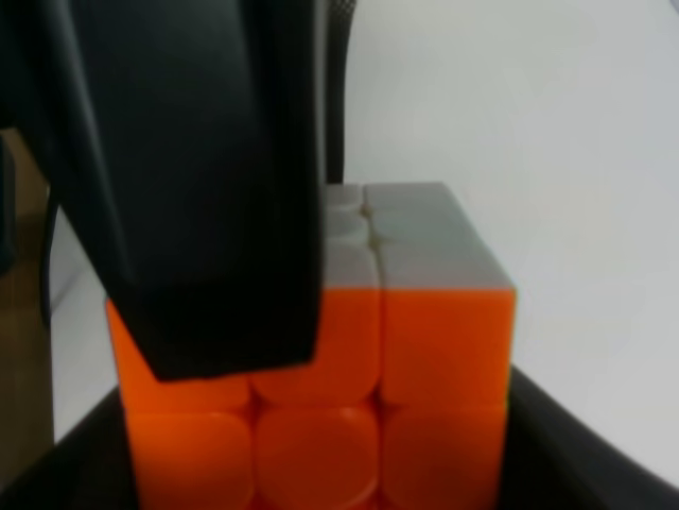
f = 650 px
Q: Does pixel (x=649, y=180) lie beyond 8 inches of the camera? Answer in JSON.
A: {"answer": true}
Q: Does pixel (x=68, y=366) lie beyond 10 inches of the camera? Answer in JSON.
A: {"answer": true}
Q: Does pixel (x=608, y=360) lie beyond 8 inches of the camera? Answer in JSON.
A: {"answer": true}
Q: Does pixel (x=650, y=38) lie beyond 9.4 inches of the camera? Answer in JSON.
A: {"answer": true}
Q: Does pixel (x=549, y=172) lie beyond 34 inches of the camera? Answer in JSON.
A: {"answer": false}
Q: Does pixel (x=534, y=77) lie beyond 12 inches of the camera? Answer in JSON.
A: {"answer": true}
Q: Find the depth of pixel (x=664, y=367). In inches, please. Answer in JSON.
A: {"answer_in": 16.1}
